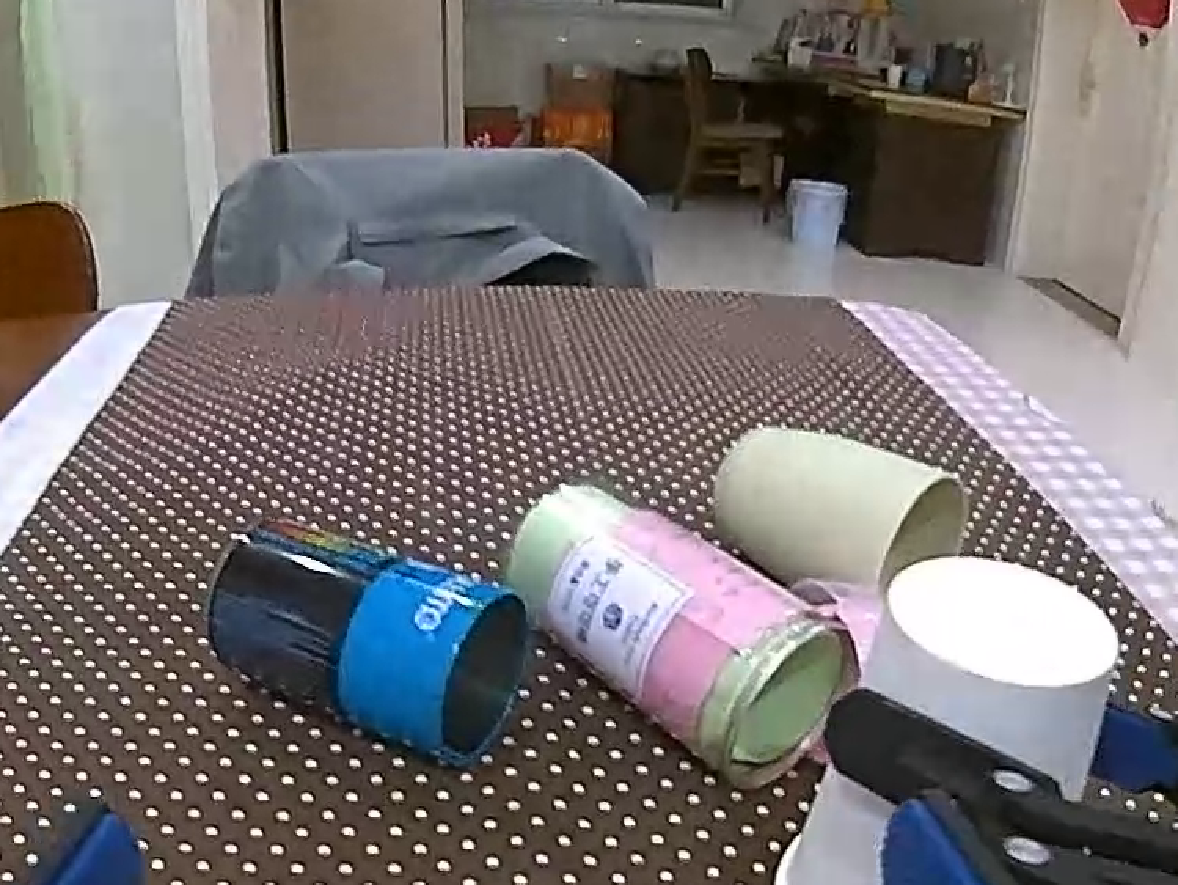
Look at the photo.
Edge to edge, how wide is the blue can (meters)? approx. 0.060 meters
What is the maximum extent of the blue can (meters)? approx. 0.122 meters
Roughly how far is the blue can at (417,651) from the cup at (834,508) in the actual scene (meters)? approx. 0.193 meters
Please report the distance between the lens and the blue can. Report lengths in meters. approx. 0.318 meters
